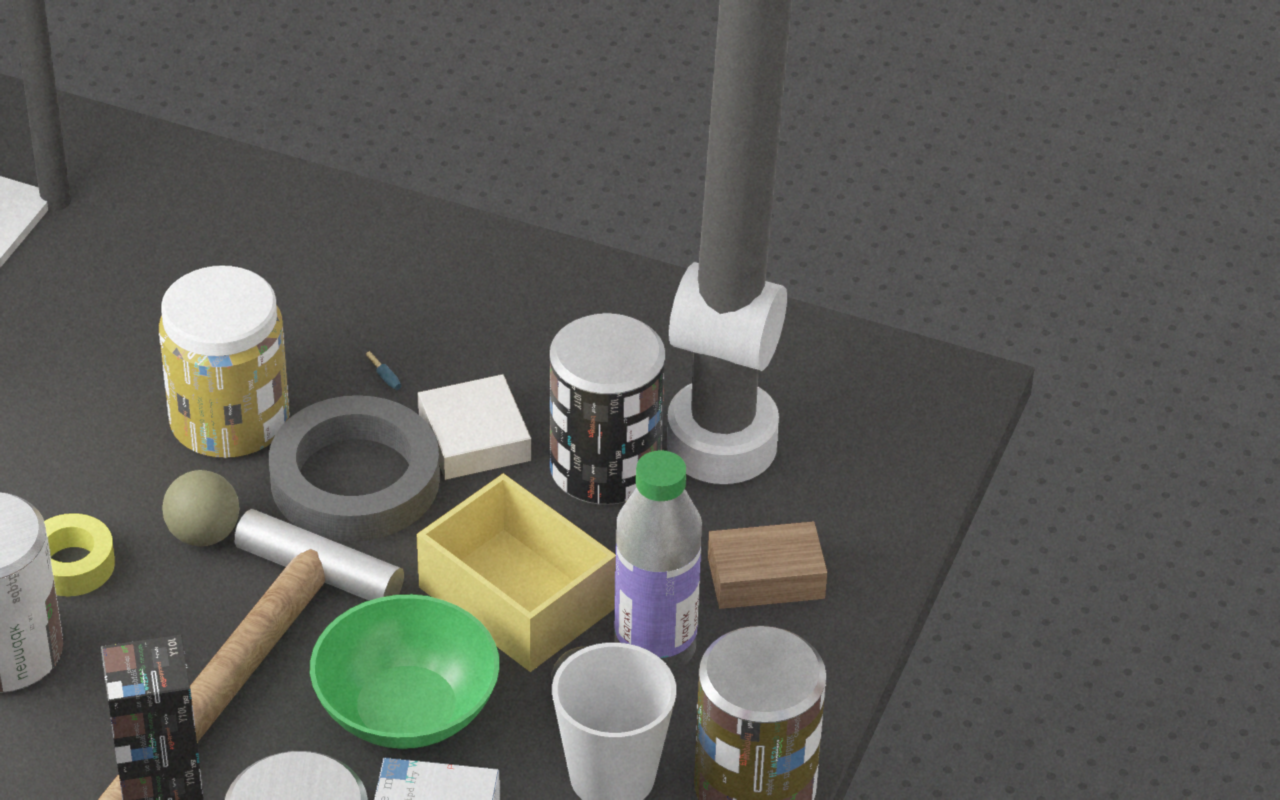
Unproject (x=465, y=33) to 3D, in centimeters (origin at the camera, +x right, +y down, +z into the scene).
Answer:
(-18.8, -39.4, 357.7)

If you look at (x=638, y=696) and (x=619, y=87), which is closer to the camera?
(x=638, y=696)

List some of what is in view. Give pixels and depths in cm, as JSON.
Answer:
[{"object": "jar", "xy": [223, 361], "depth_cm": 214.5}, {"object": "hammer", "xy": [279, 606], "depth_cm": 208.3}]

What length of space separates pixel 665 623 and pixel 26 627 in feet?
1.279

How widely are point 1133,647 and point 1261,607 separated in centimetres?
13.1

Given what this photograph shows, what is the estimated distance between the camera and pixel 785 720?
1919 millimetres

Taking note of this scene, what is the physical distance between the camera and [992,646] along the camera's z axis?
2.961 meters

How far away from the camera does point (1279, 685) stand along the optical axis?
293.4cm

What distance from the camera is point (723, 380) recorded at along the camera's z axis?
215.1 cm

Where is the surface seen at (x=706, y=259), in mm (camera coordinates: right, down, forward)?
(42, -89, 2097)

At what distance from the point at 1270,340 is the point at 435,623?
1410 mm

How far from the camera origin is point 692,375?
7.152 feet

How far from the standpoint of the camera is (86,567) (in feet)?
6.926

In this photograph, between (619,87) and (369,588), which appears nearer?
(369,588)

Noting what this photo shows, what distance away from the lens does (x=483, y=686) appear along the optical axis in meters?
2.041

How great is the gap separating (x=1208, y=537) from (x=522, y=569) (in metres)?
1.101

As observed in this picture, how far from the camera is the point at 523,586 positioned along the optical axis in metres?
2.128

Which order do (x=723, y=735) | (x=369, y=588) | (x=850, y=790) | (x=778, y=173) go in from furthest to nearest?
(x=778, y=173) → (x=850, y=790) → (x=369, y=588) → (x=723, y=735)
